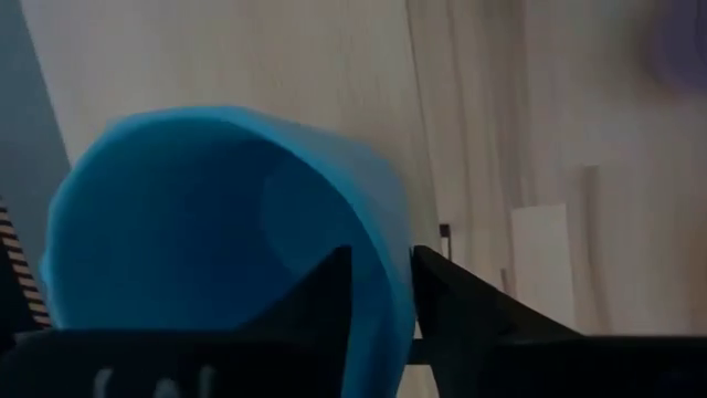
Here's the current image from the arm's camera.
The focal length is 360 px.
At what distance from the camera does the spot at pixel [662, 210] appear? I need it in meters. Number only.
0.264
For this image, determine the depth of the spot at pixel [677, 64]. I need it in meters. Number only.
0.244
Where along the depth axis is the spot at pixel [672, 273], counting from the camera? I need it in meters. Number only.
0.270
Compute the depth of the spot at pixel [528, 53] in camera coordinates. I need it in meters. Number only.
0.263
